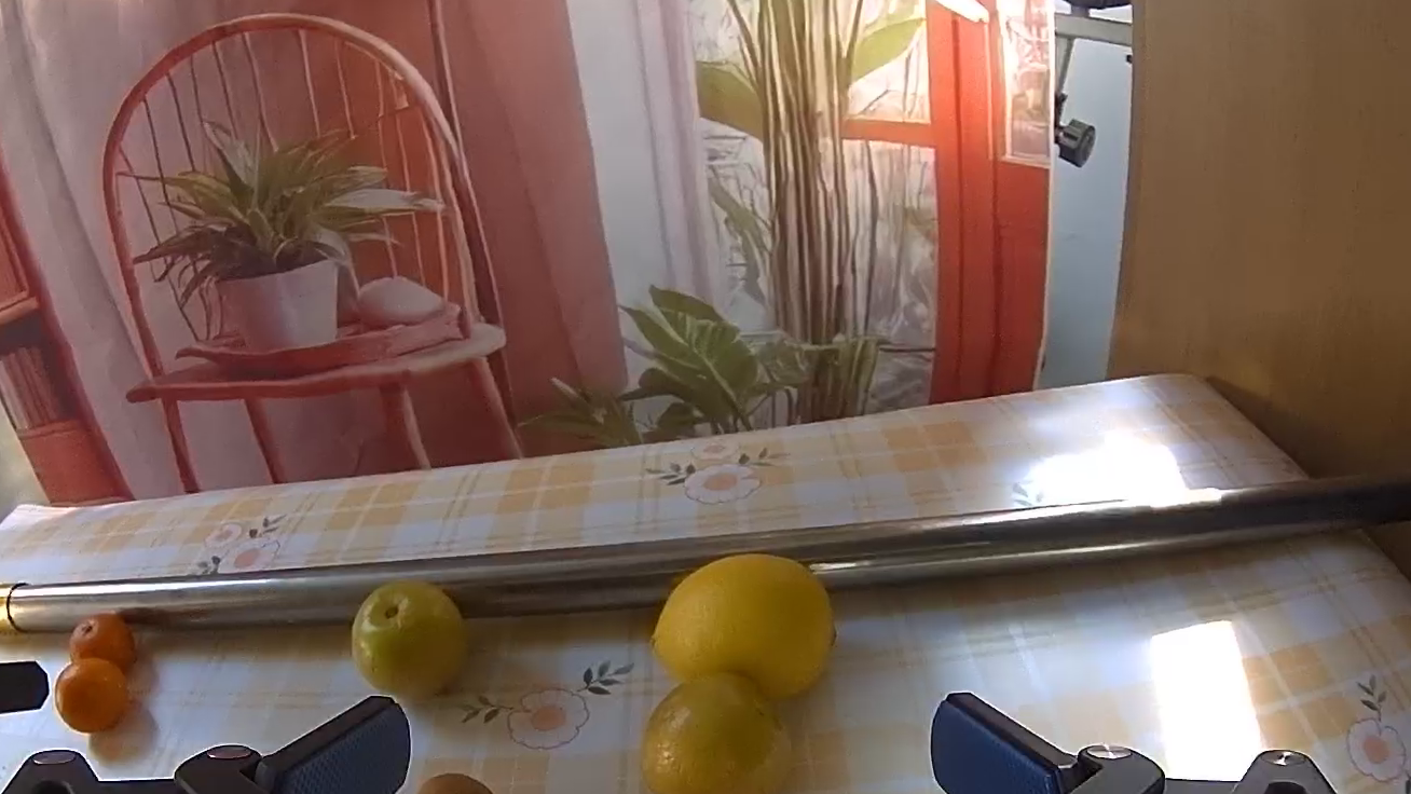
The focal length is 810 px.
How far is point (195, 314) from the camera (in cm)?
71.6
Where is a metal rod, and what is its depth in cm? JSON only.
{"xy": [974, 544], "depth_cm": 31.5}
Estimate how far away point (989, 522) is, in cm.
31.5
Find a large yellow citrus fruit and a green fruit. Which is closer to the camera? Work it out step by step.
Large yellow citrus fruit: pixel (758, 617), depth ≈ 26.4 cm
Green fruit: pixel (411, 632), depth ≈ 29.5 cm
Depths: 26.4 < 29.5
Answer: large yellow citrus fruit
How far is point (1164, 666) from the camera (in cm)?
26.9
